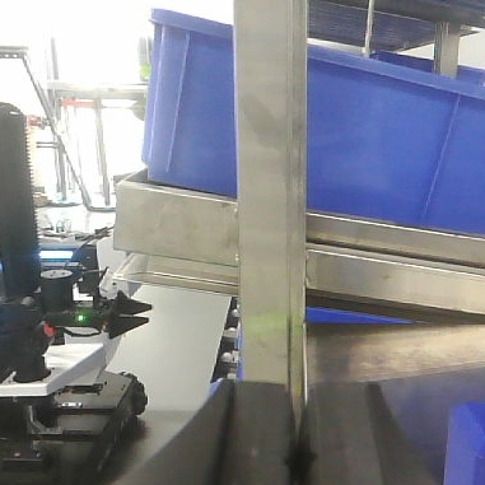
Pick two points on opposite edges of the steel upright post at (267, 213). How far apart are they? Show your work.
Physical span ≈ 6.1 cm
Endpoints: (237, 213), (304, 213)
Span in pixels = 304 - 237 = 67 px
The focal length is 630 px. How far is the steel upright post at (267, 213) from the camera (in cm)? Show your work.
Depth = focal length · physical span / span in pixels = 630 · 6.1 / 67 = 57.4 cm
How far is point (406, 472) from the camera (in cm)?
8.4
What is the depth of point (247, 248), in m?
0.581
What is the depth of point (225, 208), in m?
0.621
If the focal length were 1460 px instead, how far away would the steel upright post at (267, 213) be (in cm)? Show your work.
Depth = focal length · physical span / span in pixels = 1460 · 6.1 / 67 = 132.9 cm
